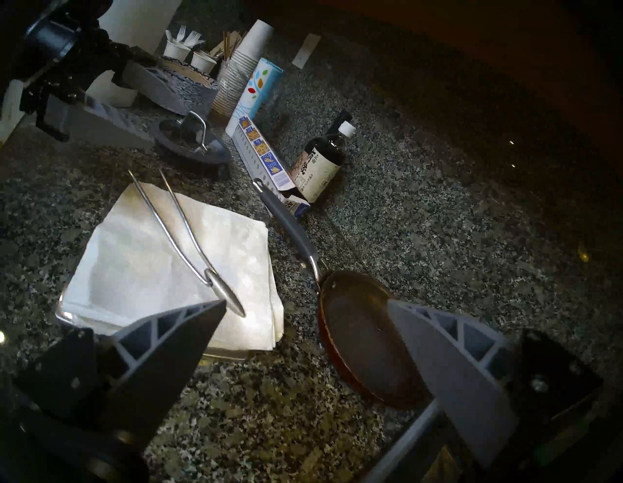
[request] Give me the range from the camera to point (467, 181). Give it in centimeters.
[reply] It's 37.5cm away.
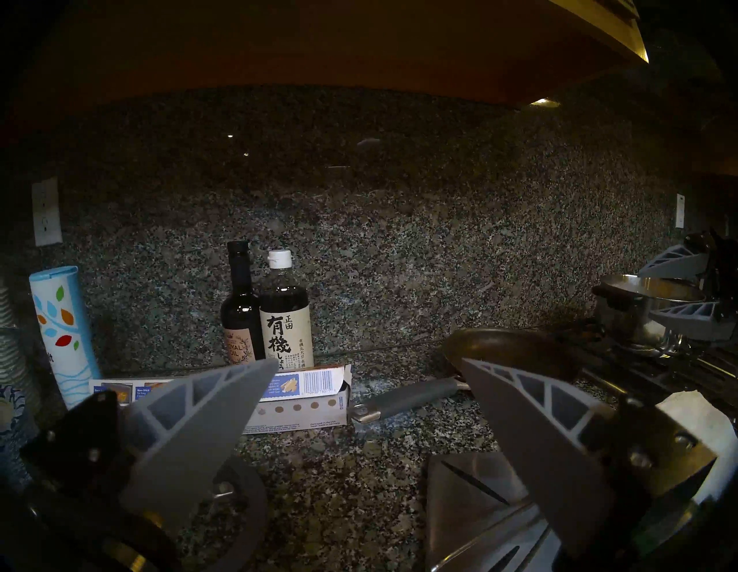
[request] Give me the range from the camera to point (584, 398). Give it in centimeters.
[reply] It's 6.4cm away.
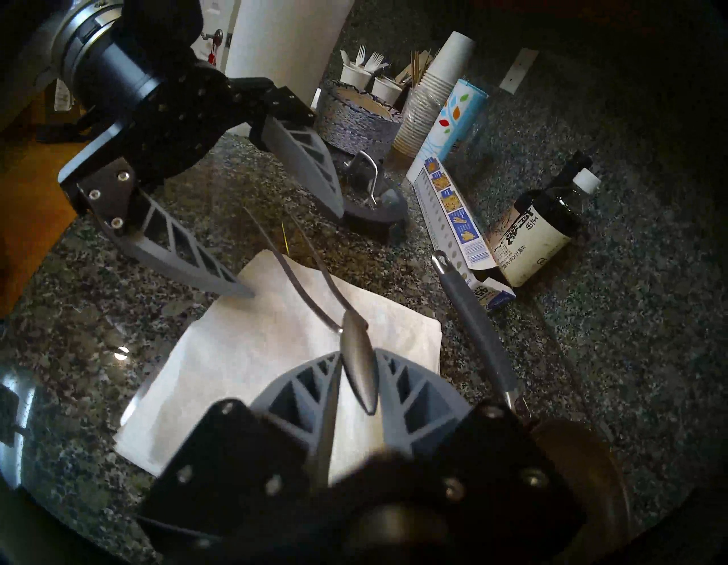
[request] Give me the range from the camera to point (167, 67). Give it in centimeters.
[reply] It's 10.8cm away.
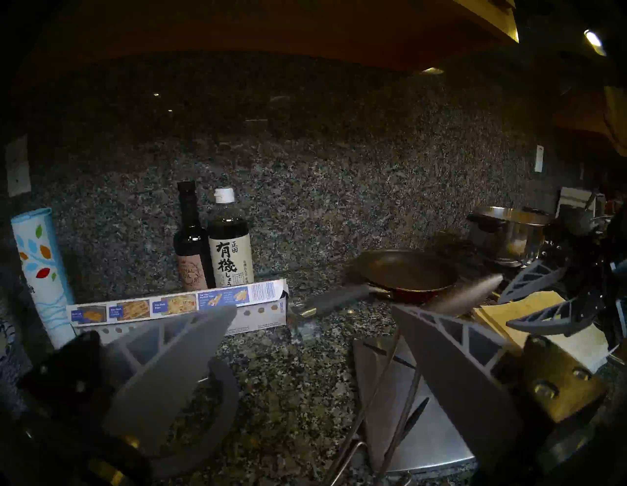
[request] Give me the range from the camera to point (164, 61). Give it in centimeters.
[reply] It's 34.6cm away.
